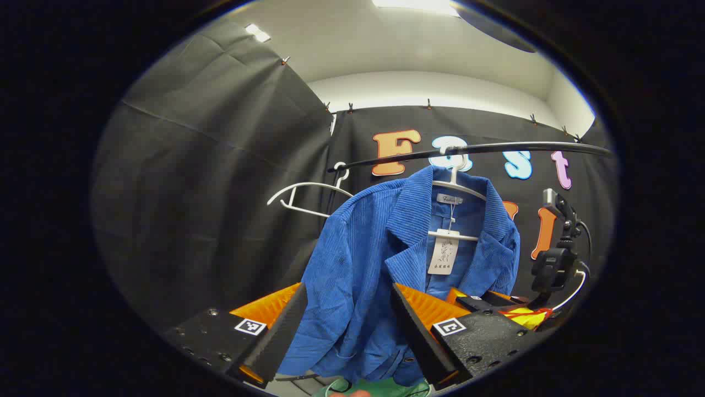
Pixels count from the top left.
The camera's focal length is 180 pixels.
How far does the camera sit from the point at (242, 236)? Answer in a sentence.
=> In this image, the depth of the point at (242, 236) is roughly 0.588 metres.
Please report the distance between the lens and the point at (280, 151). Answer in a sentence.
=> Looking through the camera, the point at (280, 151) is about 0.755 metres away.
Would you say the point at (272, 215) is behind the point at (318, 226), depth-wise, from the camera's view?
=> no
Less than 0.8 metres between the lens and the point at (439, 89)?
=> no
Which one is more distant from the lens: the point at (371, 113) or the point at (295, 87)? Answer in a sentence.
=> Ranking the point at (371, 113) and the point at (295, 87) by depth, the farther comes out as the point at (371, 113).
